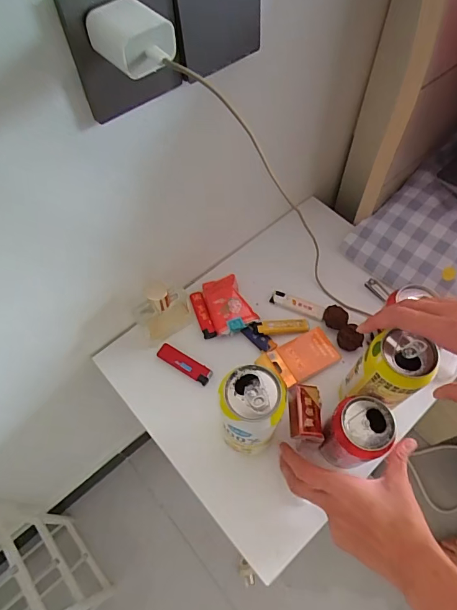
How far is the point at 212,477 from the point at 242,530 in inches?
2.61

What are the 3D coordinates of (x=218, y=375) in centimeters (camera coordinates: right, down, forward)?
(-1.3, 9.6, 54.6)

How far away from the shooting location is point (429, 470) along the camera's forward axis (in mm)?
917

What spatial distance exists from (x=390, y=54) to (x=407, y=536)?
1.762 ft

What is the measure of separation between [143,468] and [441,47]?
937 mm

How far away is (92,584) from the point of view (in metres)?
0.811

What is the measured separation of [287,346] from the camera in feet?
1.817

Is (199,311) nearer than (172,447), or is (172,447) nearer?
(172,447)

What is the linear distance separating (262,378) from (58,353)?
316mm

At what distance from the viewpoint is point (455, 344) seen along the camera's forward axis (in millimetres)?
333

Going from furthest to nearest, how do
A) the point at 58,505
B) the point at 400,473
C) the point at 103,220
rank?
the point at 58,505 → the point at 103,220 → the point at 400,473

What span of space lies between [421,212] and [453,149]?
0.143m

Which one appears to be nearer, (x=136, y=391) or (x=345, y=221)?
(x=136, y=391)

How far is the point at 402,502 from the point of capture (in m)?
0.391

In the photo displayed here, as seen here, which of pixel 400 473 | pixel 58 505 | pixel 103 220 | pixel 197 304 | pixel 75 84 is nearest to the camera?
pixel 75 84

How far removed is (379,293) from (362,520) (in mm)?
328

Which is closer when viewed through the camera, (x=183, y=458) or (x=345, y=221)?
(x=183, y=458)

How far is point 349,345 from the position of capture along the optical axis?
549mm

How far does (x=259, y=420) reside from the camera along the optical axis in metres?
0.365

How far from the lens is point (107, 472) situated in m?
0.926

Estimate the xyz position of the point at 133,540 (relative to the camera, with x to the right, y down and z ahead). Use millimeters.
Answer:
(-226, 560, 959)

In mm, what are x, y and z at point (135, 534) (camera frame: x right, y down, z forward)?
(-223, 547, 958)

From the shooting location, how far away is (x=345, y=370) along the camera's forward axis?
55.5 centimetres
